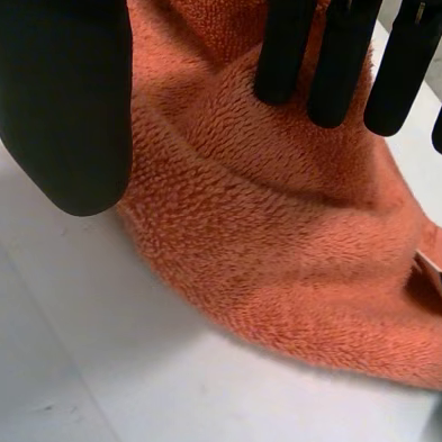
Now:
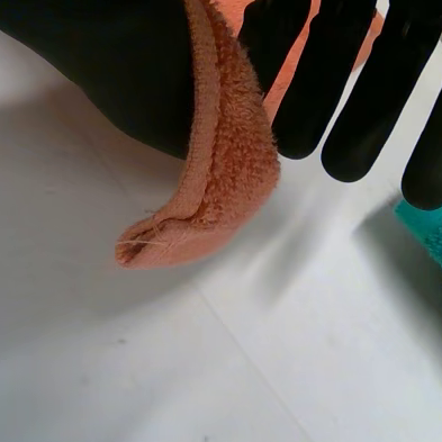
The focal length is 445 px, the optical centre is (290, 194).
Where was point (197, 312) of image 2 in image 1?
out of view
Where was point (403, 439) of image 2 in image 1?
out of view
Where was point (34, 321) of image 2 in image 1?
out of view
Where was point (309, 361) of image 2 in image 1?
out of view
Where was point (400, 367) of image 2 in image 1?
out of view
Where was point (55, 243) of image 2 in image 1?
out of view
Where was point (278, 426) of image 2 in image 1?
out of view
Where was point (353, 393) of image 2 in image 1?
out of view
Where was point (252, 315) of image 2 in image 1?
out of view
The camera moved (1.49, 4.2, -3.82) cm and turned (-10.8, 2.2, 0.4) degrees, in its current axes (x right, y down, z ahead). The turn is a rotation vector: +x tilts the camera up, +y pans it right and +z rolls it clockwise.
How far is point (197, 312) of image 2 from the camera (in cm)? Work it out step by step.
Same point in image 1: out of view, so can't triangulate
Estimated depth ≈ 15.2 cm
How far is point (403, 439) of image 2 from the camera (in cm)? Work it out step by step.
Same point in image 1: out of view, so can't triangulate
Estimated depth ≈ 19.4 cm
